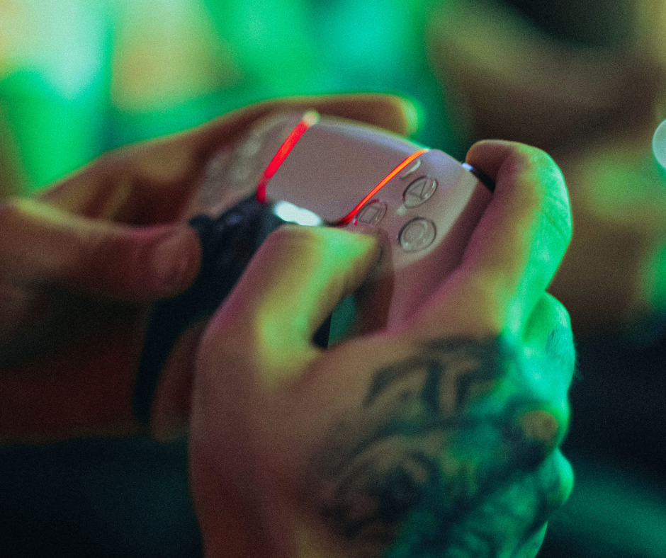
Prompt: Looking from the camera, how much further away is the surface at <652, 9> than the red led light strip at pixel <377, 188>?
Response: ~34 mm

Prompt: Looking from the camera, how much further away is the surface at <101, 23> than the surface at <463, 346>?
Response: ~164 mm

Prompt: Looking from the camera, how much further away is the game controller at pixel <326, 196> than the surface at <528, 382>?
Response: ~63 mm

Prompt: What is the Euclidean distance between the red led light strip at pixel <377, 188> and the surface at <652, 9>?
Response: ~121 mm

Prompt: Distance between the game controller at pixel <326, 196> and the surface at <528, 382> please
Response: ~90 mm

